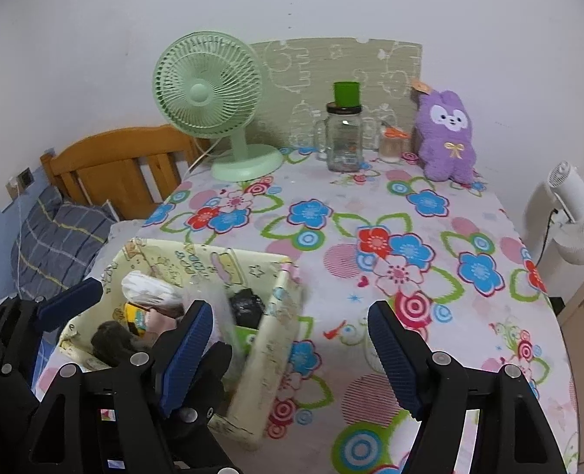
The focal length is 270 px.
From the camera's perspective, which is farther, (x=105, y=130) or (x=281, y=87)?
(x=105, y=130)

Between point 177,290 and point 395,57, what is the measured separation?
620mm

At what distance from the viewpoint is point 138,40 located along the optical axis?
1.653 ft

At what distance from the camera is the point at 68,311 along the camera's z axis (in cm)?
11.6

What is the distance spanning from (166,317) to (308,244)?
224mm

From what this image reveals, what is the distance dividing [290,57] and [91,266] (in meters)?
0.857

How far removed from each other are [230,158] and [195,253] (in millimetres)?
408

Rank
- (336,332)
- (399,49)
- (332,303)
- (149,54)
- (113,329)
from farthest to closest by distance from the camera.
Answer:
(149,54) → (399,49) → (332,303) → (336,332) → (113,329)

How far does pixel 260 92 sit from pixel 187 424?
1.557 feet

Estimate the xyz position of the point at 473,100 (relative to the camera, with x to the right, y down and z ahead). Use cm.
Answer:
(44.6, -33.3, 47.7)

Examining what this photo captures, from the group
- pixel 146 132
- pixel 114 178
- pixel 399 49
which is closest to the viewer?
pixel 399 49

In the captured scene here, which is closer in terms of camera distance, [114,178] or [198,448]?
[198,448]

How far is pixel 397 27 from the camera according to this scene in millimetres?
419

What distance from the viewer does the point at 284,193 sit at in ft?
1.631

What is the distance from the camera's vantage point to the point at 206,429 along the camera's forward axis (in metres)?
0.068

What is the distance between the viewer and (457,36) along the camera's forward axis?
0.385 m

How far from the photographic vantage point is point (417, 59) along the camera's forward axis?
459 millimetres

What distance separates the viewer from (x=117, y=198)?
0.873 meters

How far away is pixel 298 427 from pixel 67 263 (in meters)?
0.899

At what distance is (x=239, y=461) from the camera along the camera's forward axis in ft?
0.568

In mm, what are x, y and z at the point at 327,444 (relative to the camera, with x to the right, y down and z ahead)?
(32, 185, 183)

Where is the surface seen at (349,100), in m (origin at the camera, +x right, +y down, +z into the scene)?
(0.109, -0.259, 0.450)

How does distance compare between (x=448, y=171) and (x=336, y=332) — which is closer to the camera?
(x=336, y=332)
